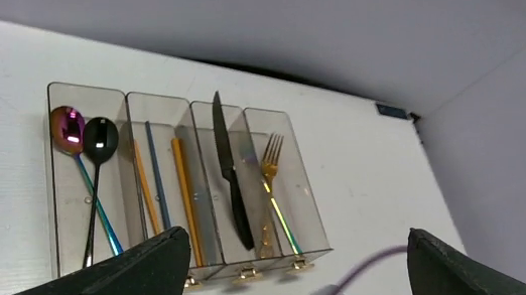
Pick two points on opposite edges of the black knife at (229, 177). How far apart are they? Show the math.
Real size ≈ 20.3 cm
Edge pixels: (212, 102), (247, 249)
Size in the image = sqrt((247 - 212)^2 + (249 - 102)^2) = 151 px
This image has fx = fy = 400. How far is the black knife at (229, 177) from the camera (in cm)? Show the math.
Distance from the camera = focal length * real size / size in the image = 400 * 20.3 / 151 = 53.8 cm
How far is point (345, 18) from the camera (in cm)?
64.0
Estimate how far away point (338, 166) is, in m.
0.714
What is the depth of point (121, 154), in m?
0.489
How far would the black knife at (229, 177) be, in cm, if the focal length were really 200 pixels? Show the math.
Distance from the camera = focal length * real size / size in the image = 200 * 20.3 / 151 = 26.9 cm
